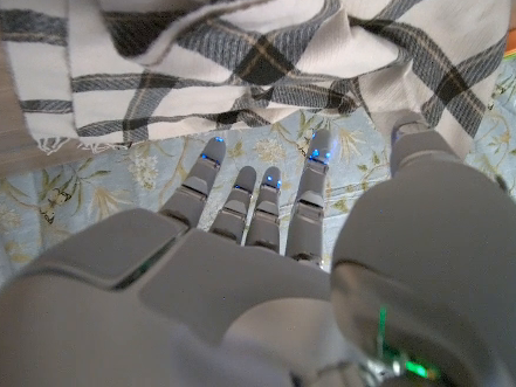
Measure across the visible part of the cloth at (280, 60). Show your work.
Real size ~ 46.7 cm
Edges: (9, 60), (500, 60)
Size in pixels = 500 - 9 = 491 px
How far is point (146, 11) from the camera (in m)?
0.162
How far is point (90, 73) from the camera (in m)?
0.236
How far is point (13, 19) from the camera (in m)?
0.155
